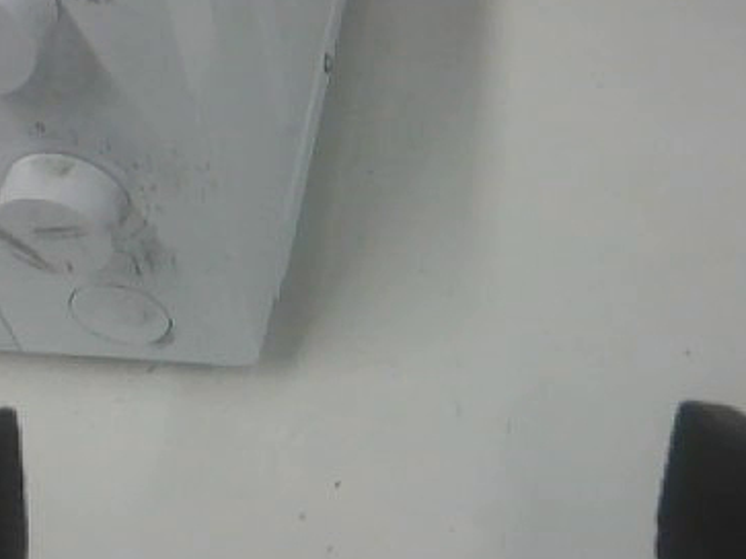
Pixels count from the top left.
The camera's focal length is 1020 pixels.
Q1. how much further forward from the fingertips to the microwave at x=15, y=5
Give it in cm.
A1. 14.4

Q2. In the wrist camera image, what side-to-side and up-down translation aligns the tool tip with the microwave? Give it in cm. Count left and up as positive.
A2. [7.3, 3.1]

